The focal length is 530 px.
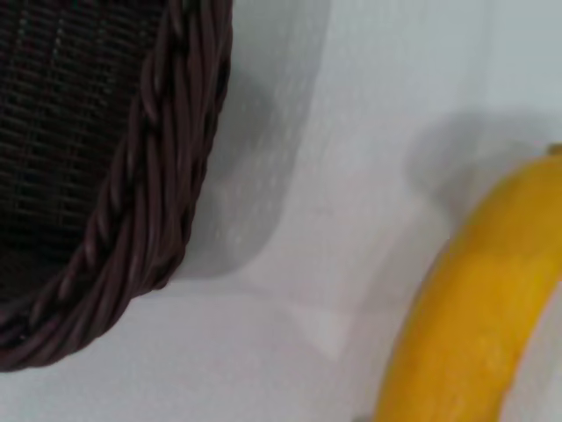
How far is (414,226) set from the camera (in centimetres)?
23.5

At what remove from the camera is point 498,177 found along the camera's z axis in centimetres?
23.5

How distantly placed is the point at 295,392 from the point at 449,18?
0.600 ft

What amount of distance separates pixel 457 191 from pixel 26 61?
0.208m

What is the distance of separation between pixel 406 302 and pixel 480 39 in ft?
0.413

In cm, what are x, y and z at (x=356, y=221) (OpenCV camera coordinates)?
(3.1, 0.4, 23.7)

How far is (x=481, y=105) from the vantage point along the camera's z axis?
0.242 metres

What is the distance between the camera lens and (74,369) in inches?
9.28

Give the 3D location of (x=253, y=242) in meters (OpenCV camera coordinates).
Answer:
(-0.015, 0.013, 0.239)

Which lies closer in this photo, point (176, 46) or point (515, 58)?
point (176, 46)

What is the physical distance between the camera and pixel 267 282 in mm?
235

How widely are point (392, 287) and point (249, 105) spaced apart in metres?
0.106

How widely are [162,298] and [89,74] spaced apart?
11.1 centimetres

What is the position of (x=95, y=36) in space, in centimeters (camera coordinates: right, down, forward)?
(-9.1, -8.3, 25.5)

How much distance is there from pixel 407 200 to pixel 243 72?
9.8cm

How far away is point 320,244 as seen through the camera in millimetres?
237

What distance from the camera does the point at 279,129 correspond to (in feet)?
0.813

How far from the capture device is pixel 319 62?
25.2cm

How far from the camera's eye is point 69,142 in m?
0.247

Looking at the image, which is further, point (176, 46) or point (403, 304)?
point (403, 304)

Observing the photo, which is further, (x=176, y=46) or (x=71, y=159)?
(x=71, y=159)
